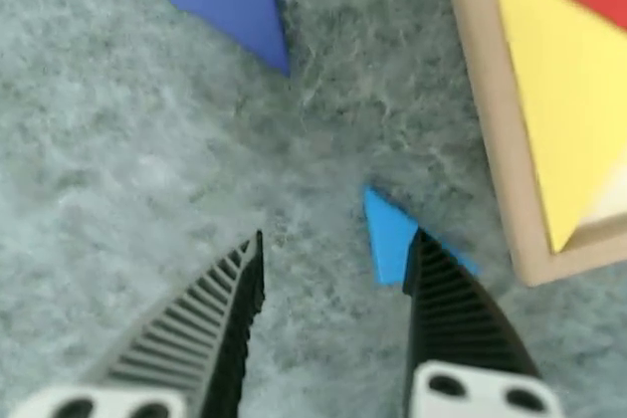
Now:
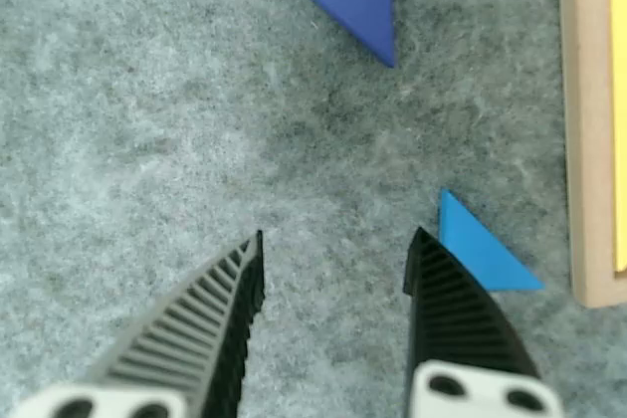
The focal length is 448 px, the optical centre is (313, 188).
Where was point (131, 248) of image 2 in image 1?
[71, 278]
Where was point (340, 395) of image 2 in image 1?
[298, 397]
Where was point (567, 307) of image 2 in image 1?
[512, 287]
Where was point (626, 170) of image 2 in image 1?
[539, 147]
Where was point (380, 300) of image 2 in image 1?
[321, 301]
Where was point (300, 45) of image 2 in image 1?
[200, 65]
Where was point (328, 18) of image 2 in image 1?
[224, 36]
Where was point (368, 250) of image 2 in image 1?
[300, 254]
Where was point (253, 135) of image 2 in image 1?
[168, 158]
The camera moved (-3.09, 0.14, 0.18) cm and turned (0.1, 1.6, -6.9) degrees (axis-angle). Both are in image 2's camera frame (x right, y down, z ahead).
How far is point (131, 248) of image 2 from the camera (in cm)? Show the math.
Same point in image 1: (71, 278)
Lens distortion: small
With the camera's turn undone = (71, 278) rotated by (-0.1, -1.6, 6.9) degrees = (45, 249)
Shift in x = 45 - 131 = -86 px
Pixels from centre = 45 - 313 = -268 px
Depth = (focal length · move right - pixels from centre · move ahead) / shift = (448 · (-3.09) - (-268) · 0.18) / (-86) = (-1384.32 - (-48.24)) / (-86) = -1336.08 / (-86) = 15.5 cm
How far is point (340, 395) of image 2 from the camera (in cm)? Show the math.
Same point in image 1: (298, 397)
Lens distortion: small
With the camera's turn undone = (298, 397) rotated by (-0.1, -1.6, 6.9) degrees = (260, 394)
Shift in x = 260 - 340 = -80 px
Pixels from centre = 260 - 313 = -53 px
Depth = (focal length · move right - pixels from centre · move ahead) / shift = (448 · (-3.09) - (-53) · 0.18) / (-80) = (-1384.32 - (-9.54)) / (-80) = -1374.78 / (-80) = 17.2 cm
